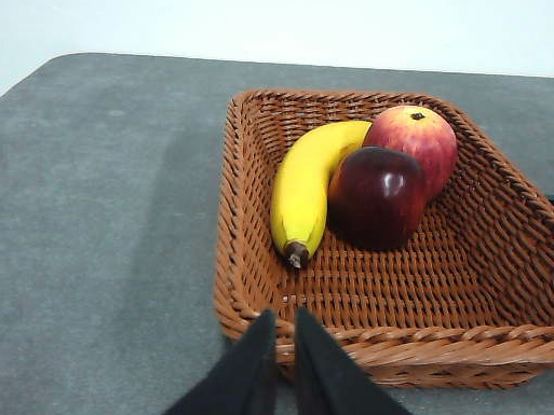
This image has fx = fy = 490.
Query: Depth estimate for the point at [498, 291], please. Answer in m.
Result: I'd estimate 0.293 m.
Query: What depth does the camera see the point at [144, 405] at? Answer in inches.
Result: It's 9.4 in away.
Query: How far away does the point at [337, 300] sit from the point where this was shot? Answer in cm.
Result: Its depth is about 29.0 cm.
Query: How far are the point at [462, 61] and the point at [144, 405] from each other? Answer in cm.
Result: Around 67.8 cm, point to point.
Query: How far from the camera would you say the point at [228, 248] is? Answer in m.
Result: Approximately 0.241 m.
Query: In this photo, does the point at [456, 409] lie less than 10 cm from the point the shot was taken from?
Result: no
